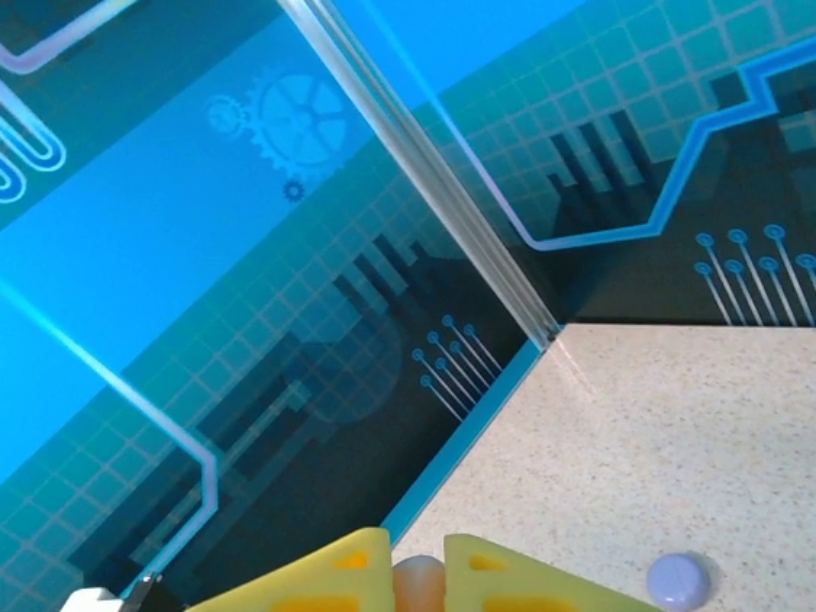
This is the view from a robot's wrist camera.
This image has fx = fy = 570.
(1) What's the small round lilac case's width? Roughly is fine.
Solution: 5 centimetres
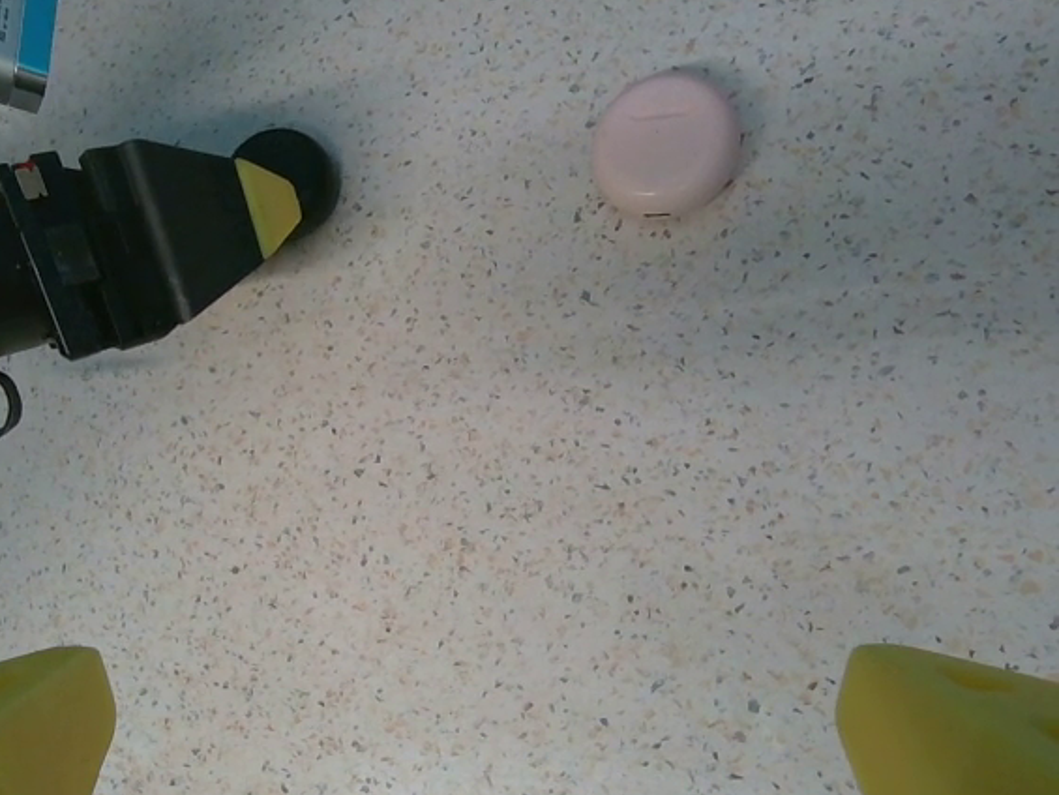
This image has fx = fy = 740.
(2) What's the pale pink charging case's width? Roughly is fine.
Solution: 5 centimetres
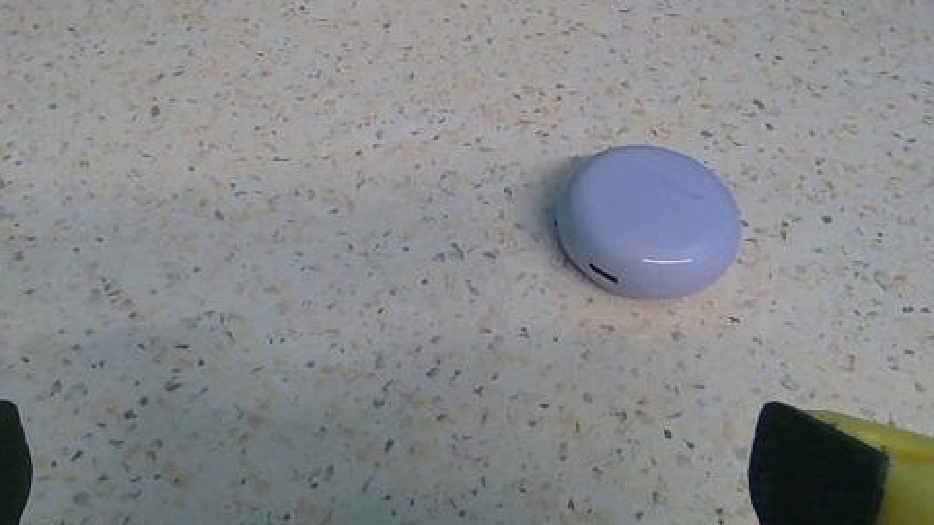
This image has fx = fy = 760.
(3) What's the lilac case's width? Roughly is fine.
Solution: 5 centimetres
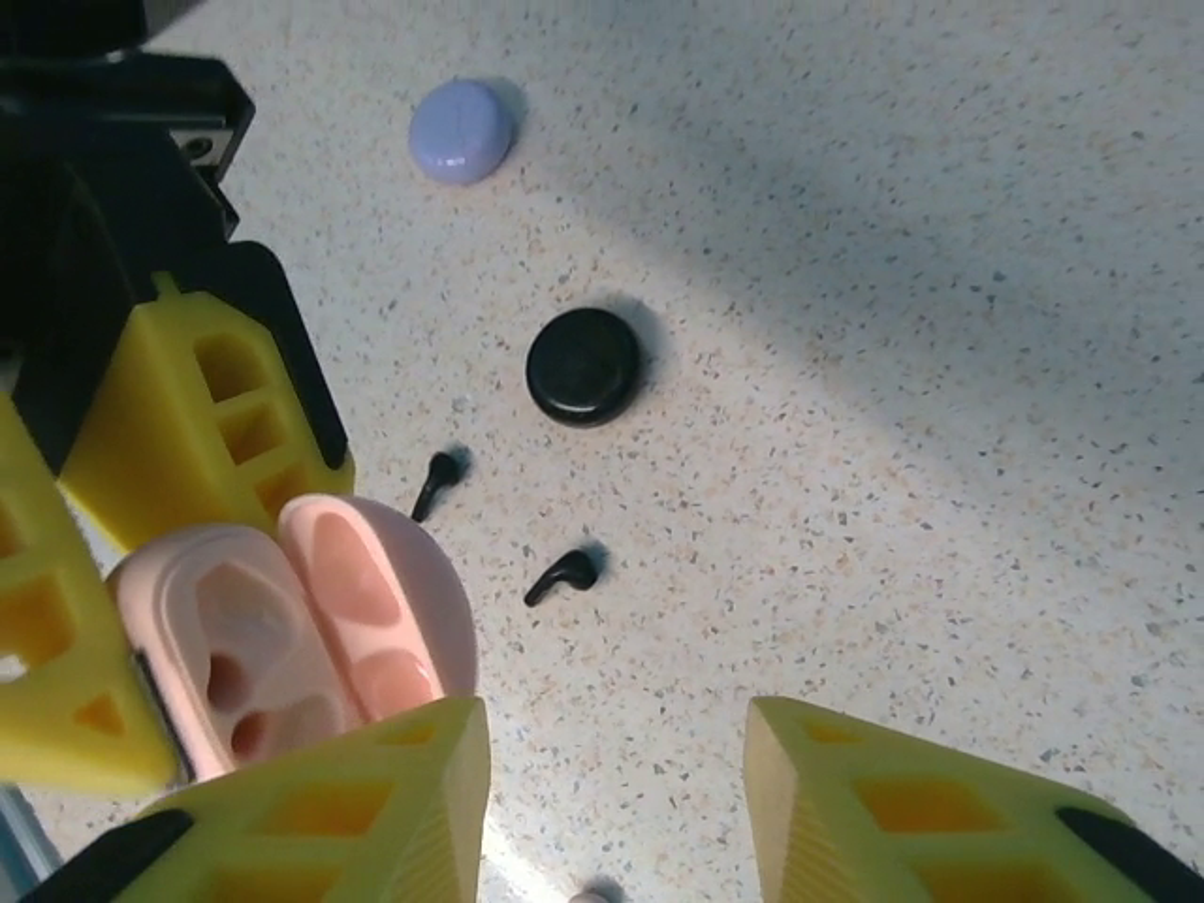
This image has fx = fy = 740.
(4) What's the shut black round case seen at <586, 367>'s width? Roughly is fine.
Solution: 5 centimetres
